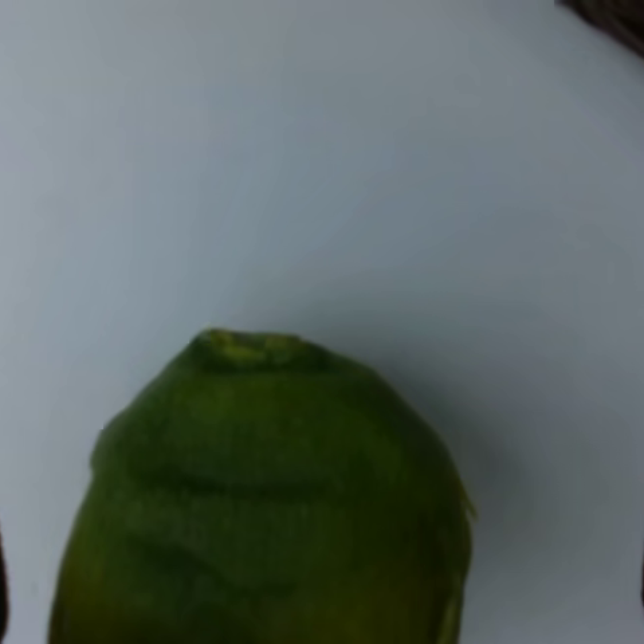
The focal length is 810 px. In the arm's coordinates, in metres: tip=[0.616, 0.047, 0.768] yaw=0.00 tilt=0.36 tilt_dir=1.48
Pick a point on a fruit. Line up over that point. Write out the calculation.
Fruit: at (270, 483)
Going straight down, the gripper lands at: (326, 534)
Offset right in the picture ≈ -0.009 m
Offset up in the picture ≈ 0.010 m
Picture right, in the arm's axes = (cos(yaw), sin(yaw)) = (cos(0.00), sin(0.00)) = (1.000, 0.000)
Picture up, in the arm's axes = (-sin(yaw), cos(yaw)) = (0.000, 1.000)
Move = offset right × picture right + offset up × picture up = -0.009 × (1.000, 0.000) + 0.010 × (0.000, 1.000) = (-0.009, 0.010) m
Goal = tip + move = (0.616, 0.047) + (-0.009, 0.010) = (0.607, 0.057) m
Distance to move = √((-0.009)² + 0.010²) = 0.013 m
Lined up already (within 0.02 m)? 0.013 < 0.02, so yes
